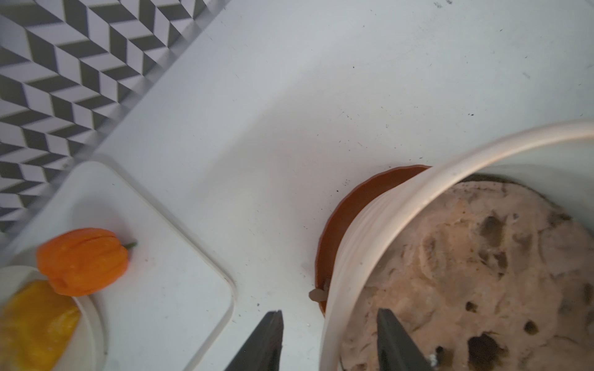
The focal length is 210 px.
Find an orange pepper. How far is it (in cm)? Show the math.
Location: (81, 259)
Endpoints: (74, 230), (98, 290)
Size in pixels = √((98 - 74)² + (290 - 230)²) = 65 px
True size ≈ 6.2 cm
Depth = focal length · true size / size in pixels = 210 · 6.2 / 65 = 20.0 cm
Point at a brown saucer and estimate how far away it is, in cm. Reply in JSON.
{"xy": [384, 181], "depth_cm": 22.0}
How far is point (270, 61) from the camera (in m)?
0.263
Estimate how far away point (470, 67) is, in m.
0.235
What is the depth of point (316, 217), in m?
0.230
